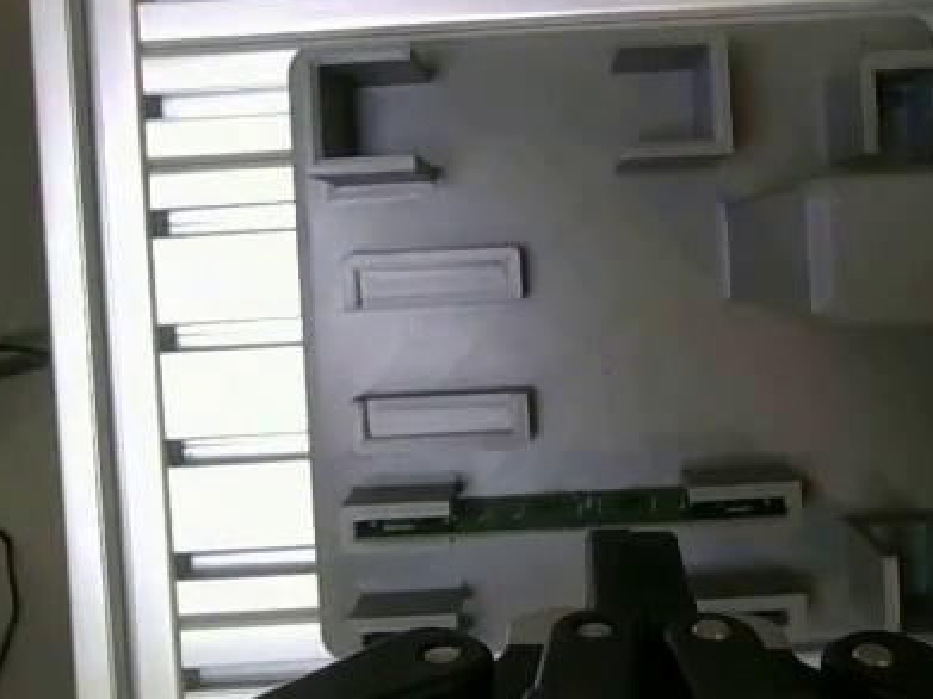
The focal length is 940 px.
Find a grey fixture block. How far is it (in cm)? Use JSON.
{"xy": [449, 277], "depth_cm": 30.8}
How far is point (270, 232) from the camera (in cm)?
32.0
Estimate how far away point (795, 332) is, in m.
0.315
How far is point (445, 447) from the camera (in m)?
0.308
